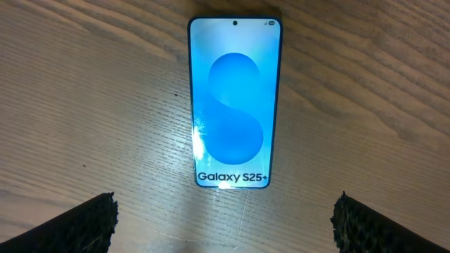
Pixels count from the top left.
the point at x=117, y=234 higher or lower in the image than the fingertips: Lower.
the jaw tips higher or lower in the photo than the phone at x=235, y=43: Lower.
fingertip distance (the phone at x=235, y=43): 13.5 cm.
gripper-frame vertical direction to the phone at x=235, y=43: Up.
